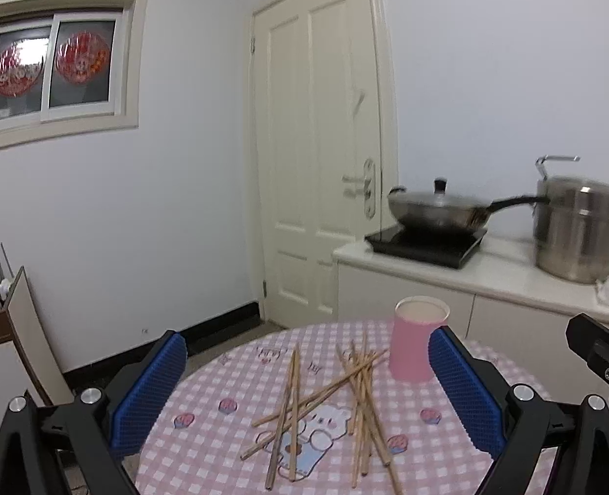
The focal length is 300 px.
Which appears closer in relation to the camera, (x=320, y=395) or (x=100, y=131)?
(x=320, y=395)

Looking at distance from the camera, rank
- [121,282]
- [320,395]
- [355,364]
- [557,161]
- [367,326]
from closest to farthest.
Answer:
1. [320,395]
2. [355,364]
3. [367,326]
4. [557,161]
5. [121,282]

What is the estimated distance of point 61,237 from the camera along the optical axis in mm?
1109

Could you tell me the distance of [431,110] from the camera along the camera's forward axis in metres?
0.987

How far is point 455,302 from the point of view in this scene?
1.989 feet

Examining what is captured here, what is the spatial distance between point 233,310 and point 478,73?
1856 mm

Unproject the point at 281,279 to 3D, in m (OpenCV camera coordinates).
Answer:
(-0.139, 0.190, 1.821)

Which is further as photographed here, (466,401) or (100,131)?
(100,131)

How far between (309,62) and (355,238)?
91.0 cm

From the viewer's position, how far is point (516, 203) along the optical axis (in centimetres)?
57.2

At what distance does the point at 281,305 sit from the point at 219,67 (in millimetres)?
1523

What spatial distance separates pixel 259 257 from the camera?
191.4 centimetres

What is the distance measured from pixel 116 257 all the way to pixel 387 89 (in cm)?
149.2

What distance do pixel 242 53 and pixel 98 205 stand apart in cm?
124.3

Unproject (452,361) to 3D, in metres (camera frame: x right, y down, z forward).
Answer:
(0.051, 0.039, 0.090)

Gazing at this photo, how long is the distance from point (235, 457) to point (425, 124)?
1152mm

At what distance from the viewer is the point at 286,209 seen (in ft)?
5.444

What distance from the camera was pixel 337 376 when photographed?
43.2 cm

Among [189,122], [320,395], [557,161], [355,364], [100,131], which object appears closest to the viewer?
[320,395]

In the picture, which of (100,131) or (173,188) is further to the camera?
(173,188)

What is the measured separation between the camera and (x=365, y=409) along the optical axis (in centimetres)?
35.5

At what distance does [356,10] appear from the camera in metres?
1.054

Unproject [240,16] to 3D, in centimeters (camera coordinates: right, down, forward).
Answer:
(-42.5, -150.8, 153.1)
